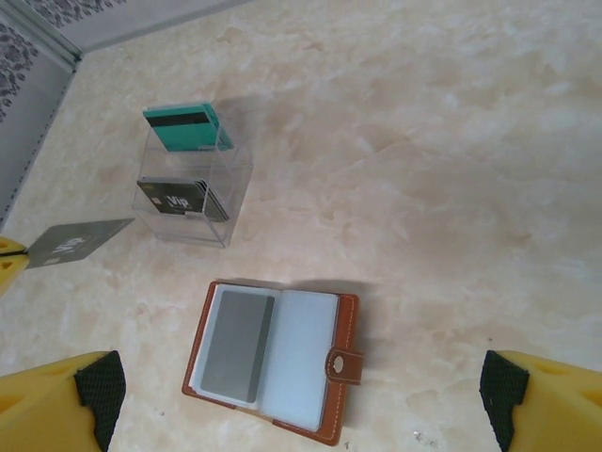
Pushing the teal credit card at (184, 127) from its left side in the image, would it travel toward the middle or the edge of the photo?
A: the edge B: the middle
Answer: B
In standard image coordinates, where y grows downward, which of the grey card at (239, 339) or the teal credit card at (184, 127) has the smaller y value?
A: the grey card B: the teal credit card
Answer: B
For a loop over y counting up from 0 in top-left-origin pixel coordinates, which is reached first, the teal credit card at (184, 127) or the grey card at (239, 339)?
A: the grey card B: the teal credit card
Answer: B
